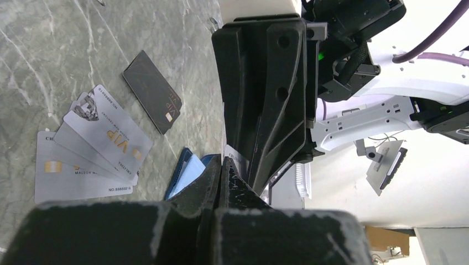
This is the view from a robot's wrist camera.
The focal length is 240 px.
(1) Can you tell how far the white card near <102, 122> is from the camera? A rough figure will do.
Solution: Approx. 22 cm.
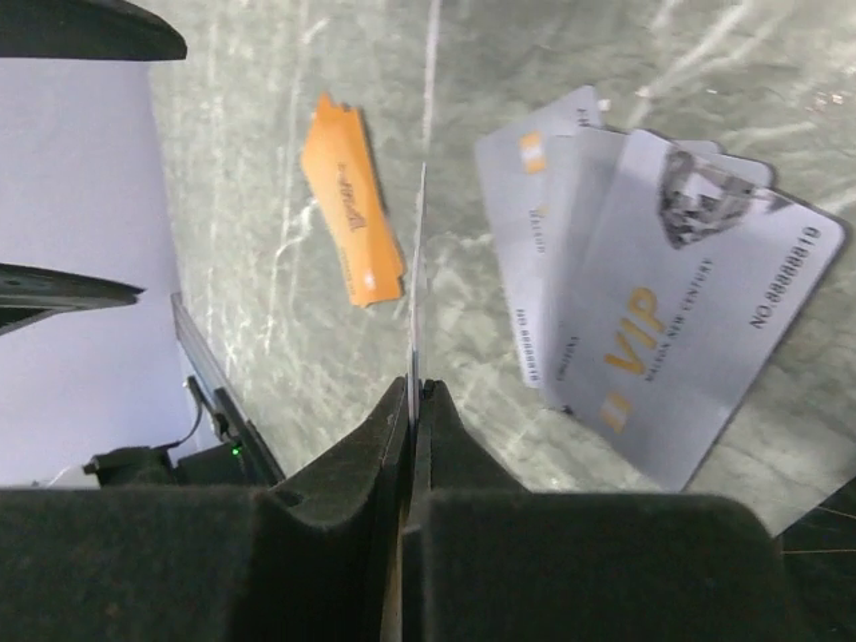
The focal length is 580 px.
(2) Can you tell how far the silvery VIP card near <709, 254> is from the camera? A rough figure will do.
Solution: Approx. 14 cm.
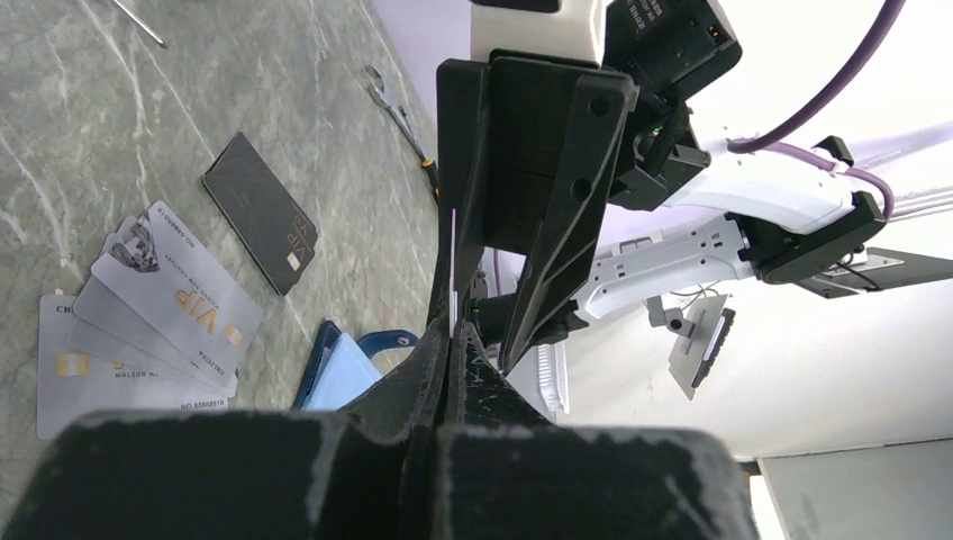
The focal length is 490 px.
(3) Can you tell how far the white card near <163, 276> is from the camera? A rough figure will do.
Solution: Approx. 23 cm.
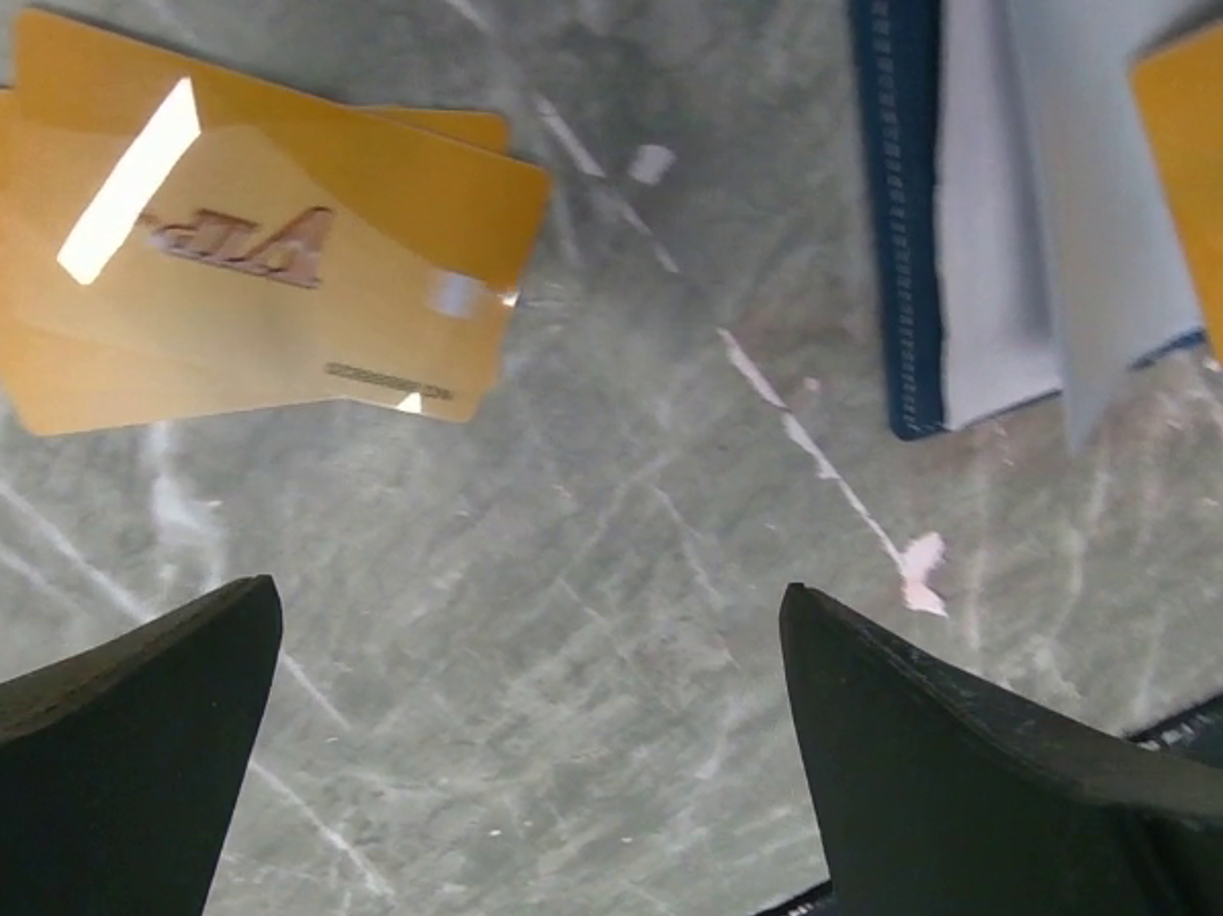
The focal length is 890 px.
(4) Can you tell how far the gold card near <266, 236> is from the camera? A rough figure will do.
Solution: Approx. 15 cm.
